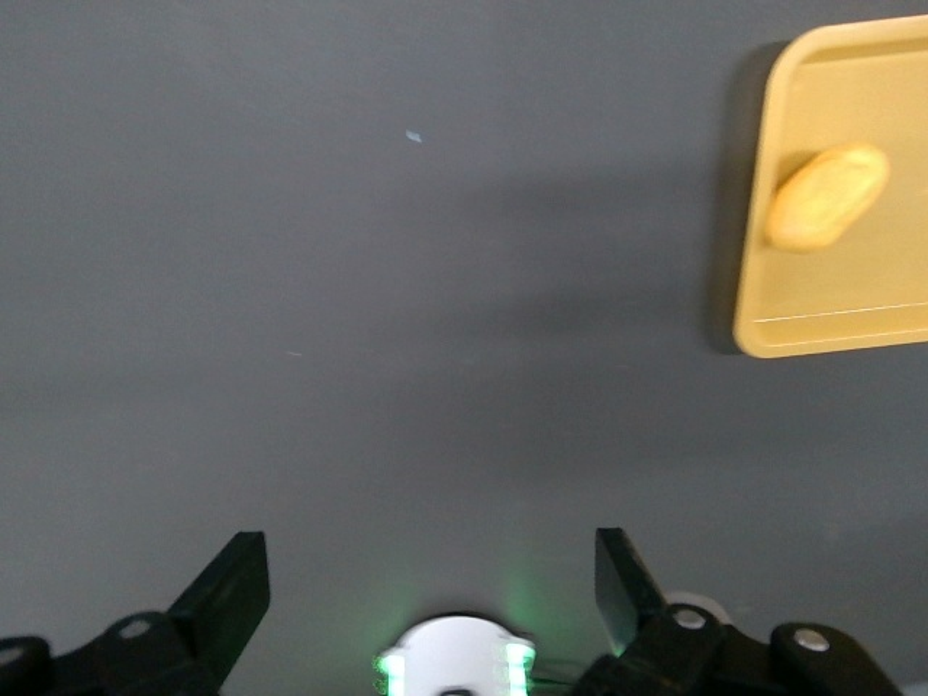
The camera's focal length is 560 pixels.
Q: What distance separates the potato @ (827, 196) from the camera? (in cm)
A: The camera is 41 cm from the potato @ (827, 196).
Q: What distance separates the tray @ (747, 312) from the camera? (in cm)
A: The camera is 48 cm from the tray @ (747, 312).
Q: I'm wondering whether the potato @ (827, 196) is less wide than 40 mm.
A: nope
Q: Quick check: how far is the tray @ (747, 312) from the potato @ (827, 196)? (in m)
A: 0.11 m or so.
